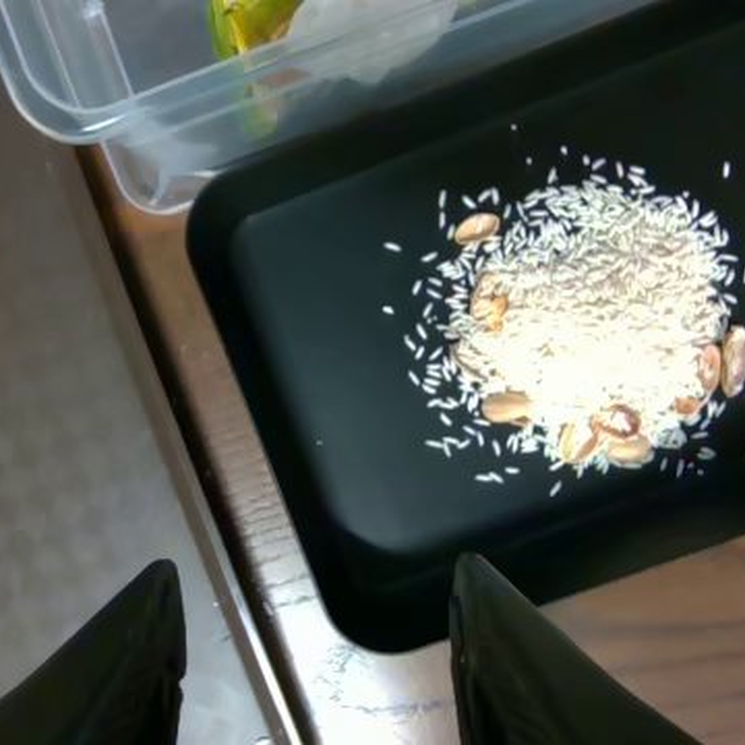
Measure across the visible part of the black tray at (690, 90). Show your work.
Real size ≈ 19.6 cm
Opposite edges: (538, 53), (710, 543)
Size in pixels = √((710 − 538)² + (543 − 53)²) = 519 px
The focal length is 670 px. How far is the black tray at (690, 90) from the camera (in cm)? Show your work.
Distance = focal length × real size ÷ size in pixels = 670 × 19.6 ÷ 519 = 25.3 cm
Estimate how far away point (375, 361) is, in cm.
27.9
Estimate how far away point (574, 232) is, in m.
0.271
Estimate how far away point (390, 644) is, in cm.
25.1
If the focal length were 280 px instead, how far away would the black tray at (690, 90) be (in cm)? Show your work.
Distance = focal length × real size ÷ size in pixels = 280 × 19.6 ÷ 519 = 10.6 cm
